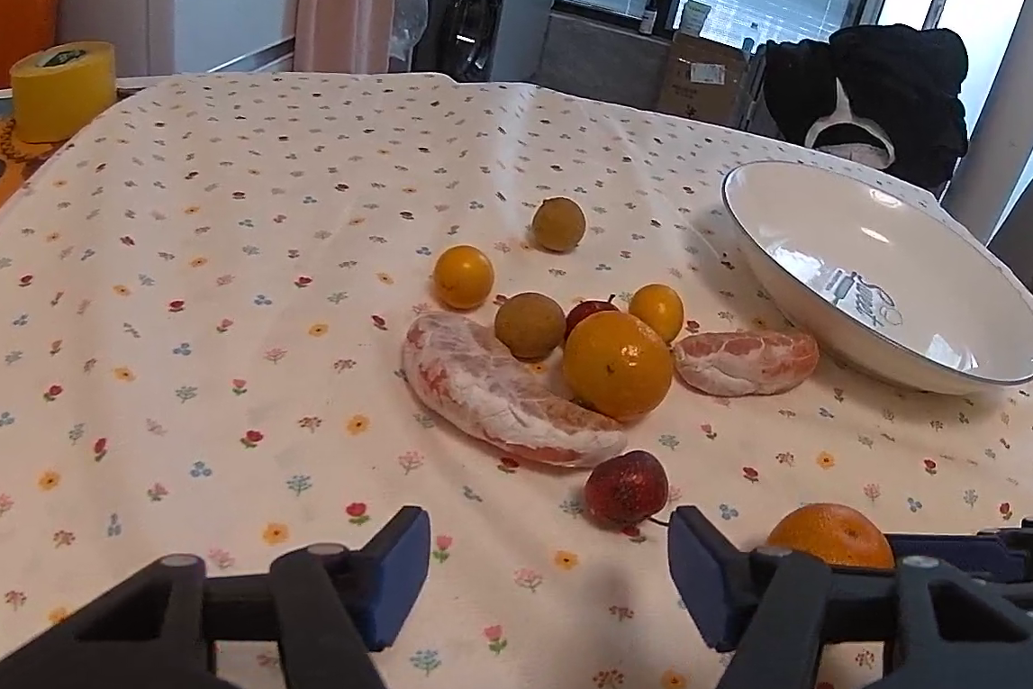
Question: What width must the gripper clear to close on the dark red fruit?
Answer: Approximately 2.7 centimetres.

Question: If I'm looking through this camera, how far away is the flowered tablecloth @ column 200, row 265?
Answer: About 26.0 centimetres.

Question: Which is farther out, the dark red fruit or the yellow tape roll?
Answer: The yellow tape roll lies farther out.

